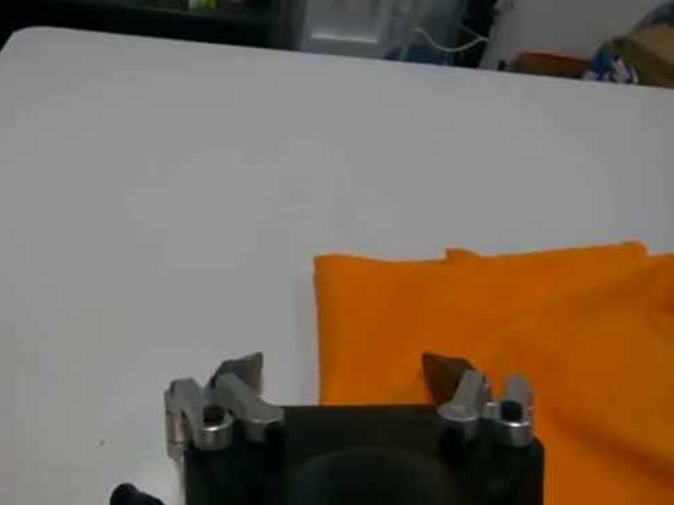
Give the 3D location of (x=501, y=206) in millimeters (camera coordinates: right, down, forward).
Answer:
(140, -39, 389)

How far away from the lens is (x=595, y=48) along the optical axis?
2.212 meters

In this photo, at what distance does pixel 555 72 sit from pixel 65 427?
8.065 ft

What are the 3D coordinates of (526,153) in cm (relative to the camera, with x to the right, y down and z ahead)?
(19.2, -10.1, 46.3)

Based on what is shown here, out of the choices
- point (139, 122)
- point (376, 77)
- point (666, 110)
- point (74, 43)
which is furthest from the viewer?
point (666, 110)

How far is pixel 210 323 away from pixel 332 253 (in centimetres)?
9.8

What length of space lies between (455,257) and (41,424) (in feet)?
0.841

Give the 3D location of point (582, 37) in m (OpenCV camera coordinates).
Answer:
(1.163, -1.016, 2.154)

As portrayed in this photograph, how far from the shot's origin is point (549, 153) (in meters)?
0.473

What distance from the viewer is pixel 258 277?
28.2 centimetres

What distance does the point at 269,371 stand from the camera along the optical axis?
0.239 meters

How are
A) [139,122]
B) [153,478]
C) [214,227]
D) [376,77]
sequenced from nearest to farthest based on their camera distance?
[153,478]
[214,227]
[139,122]
[376,77]

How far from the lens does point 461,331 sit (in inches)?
10.93

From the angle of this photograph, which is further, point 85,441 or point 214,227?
point 214,227

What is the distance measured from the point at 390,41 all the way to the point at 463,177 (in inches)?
62.23

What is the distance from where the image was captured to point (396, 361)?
0.823 feet

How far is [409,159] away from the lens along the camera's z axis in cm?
41.0

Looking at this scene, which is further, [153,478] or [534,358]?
[534,358]

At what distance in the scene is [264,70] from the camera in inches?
18.67

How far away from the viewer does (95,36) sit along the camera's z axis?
0.453 m

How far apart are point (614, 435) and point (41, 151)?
0.408 metres

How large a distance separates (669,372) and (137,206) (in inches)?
14.06

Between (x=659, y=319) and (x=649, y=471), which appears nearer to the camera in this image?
(x=649, y=471)
